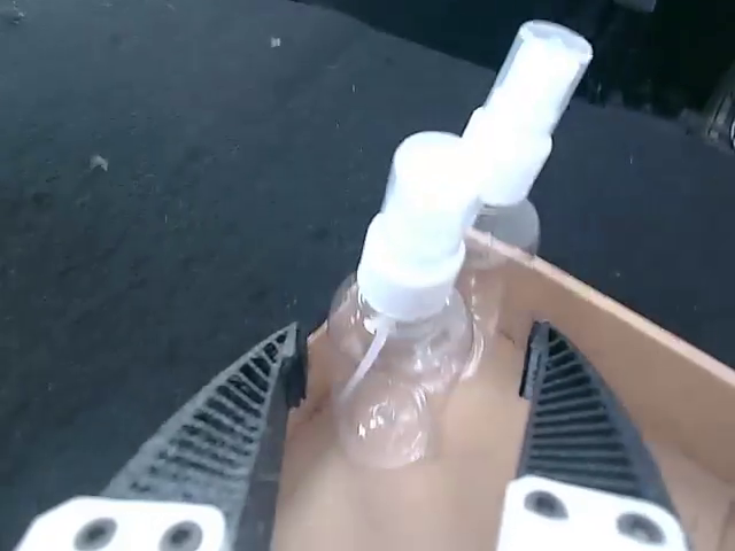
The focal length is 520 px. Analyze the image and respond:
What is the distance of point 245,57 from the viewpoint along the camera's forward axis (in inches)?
14.14

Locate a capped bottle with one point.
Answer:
(402, 385)

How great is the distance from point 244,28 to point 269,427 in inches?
13.90

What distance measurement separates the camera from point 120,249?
269mm

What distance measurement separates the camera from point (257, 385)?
0.11 metres

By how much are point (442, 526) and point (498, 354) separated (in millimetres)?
72

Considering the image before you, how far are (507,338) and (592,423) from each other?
0.13 metres

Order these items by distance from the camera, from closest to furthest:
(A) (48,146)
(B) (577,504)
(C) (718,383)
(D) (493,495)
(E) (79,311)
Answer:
(B) (577,504)
(C) (718,383)
(D) (493,495)
(E) (79,311)
(A) (48,146)

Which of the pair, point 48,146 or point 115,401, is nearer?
point 115,401

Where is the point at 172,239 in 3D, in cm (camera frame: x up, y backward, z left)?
(1.5, -27.2, 9.8)

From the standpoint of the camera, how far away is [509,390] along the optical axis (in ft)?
0.71

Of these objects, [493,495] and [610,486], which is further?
[493,495]

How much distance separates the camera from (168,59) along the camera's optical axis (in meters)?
0.36

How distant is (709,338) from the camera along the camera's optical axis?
9.34 inches

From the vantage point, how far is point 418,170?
10.4 centimetres

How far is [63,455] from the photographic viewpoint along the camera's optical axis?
21.1 centimetres

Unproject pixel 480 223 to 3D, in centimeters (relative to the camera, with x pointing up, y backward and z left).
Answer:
(1.3, -15.3, -3.5)

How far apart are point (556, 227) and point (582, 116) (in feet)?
0.30
